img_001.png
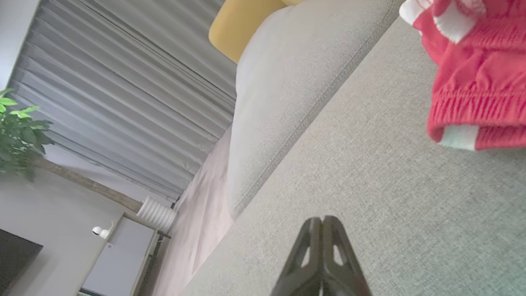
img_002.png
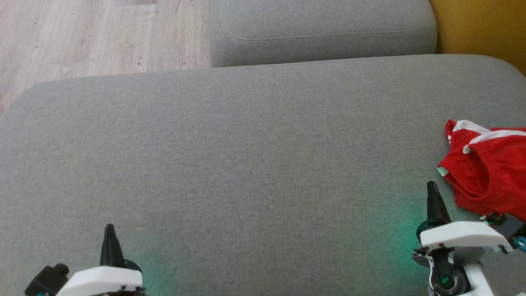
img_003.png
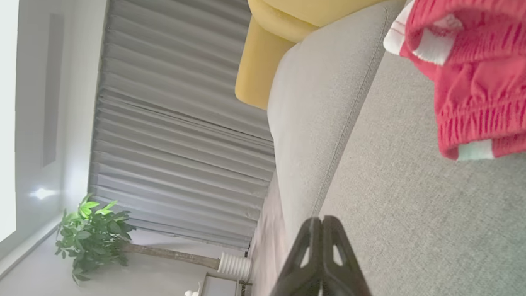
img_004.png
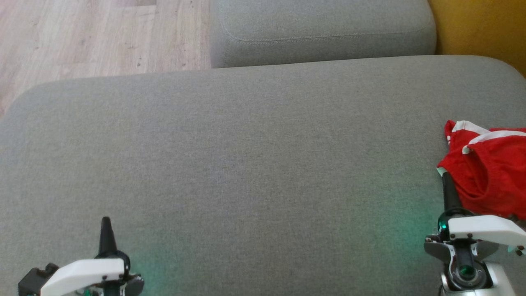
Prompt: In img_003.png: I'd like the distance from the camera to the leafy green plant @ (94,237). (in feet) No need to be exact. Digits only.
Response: 11

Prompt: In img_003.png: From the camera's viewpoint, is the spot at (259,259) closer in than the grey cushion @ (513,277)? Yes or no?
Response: no

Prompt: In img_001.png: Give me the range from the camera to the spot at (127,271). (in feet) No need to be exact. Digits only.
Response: 8

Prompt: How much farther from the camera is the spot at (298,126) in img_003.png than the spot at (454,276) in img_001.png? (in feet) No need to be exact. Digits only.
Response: 2

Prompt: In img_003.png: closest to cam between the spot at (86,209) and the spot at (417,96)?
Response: spot at (417,96)

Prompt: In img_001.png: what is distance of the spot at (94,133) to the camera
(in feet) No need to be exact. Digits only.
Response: 13

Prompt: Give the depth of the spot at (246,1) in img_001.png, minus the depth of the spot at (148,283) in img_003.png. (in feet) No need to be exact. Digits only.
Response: -2

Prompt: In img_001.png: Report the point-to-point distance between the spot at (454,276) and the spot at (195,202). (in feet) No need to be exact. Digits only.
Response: 10

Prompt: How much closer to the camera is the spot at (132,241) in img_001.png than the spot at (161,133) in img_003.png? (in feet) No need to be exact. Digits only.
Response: 3

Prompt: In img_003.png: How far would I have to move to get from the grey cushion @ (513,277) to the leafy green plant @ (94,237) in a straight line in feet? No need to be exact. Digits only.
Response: 12

